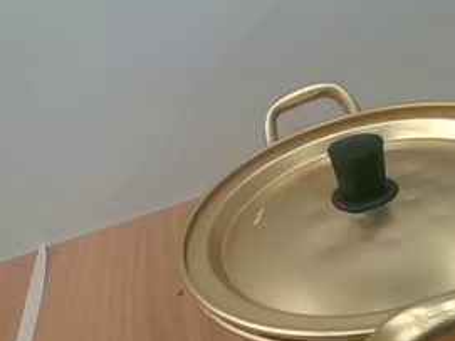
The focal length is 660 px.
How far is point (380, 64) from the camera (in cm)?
46.1
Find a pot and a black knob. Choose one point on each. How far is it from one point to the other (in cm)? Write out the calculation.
Pot: at (398, 239), depth ≈ 25.0 cm
Black knob: at (365, 188), depth ≈ 26.6 cm
Offset in the image plane ≈ 2.3 cm
Depth offset = 26.6 - 25.0 = 1.6 cm
Distance = √(offset in the image plane² + depth offset²) = √(2.3² + 1.6²) = 2.8 cm
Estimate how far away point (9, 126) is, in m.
0.46
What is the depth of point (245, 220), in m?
0.31
